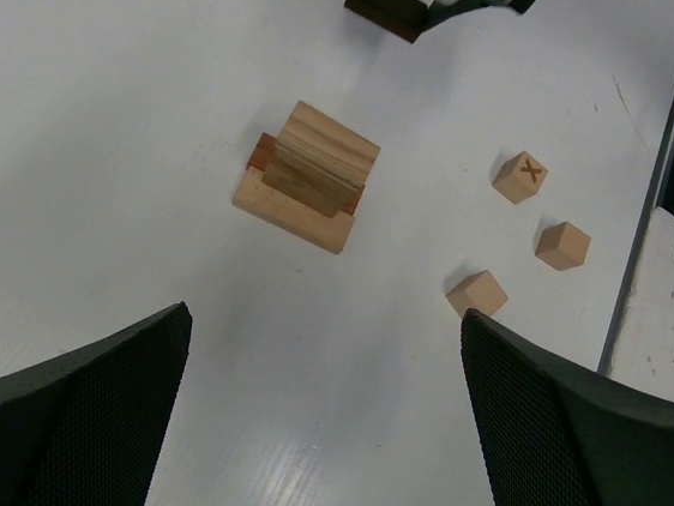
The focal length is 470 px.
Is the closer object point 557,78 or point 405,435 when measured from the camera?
point 405,435

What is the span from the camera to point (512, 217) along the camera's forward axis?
432 mm

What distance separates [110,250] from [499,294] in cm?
29.1

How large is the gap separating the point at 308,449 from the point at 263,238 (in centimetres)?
15.6

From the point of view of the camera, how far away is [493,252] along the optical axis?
41.6 cm

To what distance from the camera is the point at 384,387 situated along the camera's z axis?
0.356 meters

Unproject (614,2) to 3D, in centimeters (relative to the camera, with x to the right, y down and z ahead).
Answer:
(33.3, -30.0, 55.8)

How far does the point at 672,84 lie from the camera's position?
1.819 ft

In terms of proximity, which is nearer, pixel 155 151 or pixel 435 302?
pixel 155 151

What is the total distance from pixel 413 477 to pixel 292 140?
25.7 cm

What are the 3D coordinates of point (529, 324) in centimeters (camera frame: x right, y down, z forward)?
(17.0, 6.3, 41.0)

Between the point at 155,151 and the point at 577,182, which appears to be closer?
the point at 155,151

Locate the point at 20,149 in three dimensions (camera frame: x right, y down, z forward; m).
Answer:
(-0.215, -0.070, 0.318)

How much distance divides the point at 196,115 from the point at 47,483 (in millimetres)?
323

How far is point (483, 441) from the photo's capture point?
12.2cm

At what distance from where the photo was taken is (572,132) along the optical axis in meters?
0.483

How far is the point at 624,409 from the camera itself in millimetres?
72

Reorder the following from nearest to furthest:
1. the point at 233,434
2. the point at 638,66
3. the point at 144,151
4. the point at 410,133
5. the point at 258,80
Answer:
the point at 233,434 < the point at 144,151 < the point at 258,80 < the point at 410,133 < the point at 638,66

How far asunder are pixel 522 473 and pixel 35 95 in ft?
1.235

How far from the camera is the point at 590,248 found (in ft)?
1.486

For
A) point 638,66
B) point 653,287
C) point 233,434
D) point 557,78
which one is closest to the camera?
point 233,434

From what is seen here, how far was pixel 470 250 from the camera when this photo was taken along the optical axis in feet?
1.344

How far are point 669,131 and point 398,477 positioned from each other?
49.7cm
